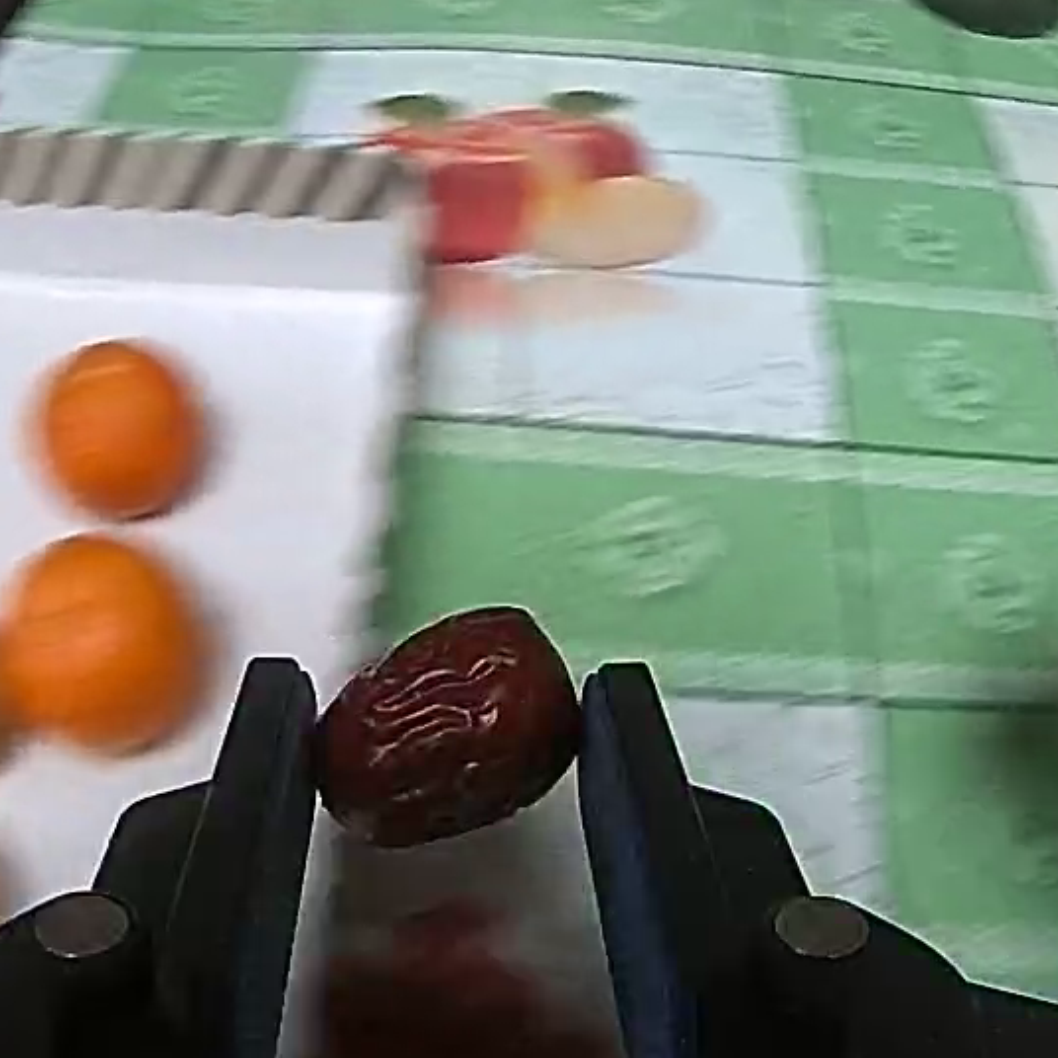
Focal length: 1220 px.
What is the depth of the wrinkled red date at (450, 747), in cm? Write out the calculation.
Physical span ≈ 2.0 cm
Edge pixels: (399, 644), (489, 824)
Span in pixels = √((489 − 399)² + (824 − 644)²) = 201 px
Depth = focal length × physical span / span in pixels = 1220 × 2.0 / 201 = 12.1 cm
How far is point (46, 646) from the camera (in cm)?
17.0
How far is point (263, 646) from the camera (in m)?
0.20
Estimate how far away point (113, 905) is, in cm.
8.0
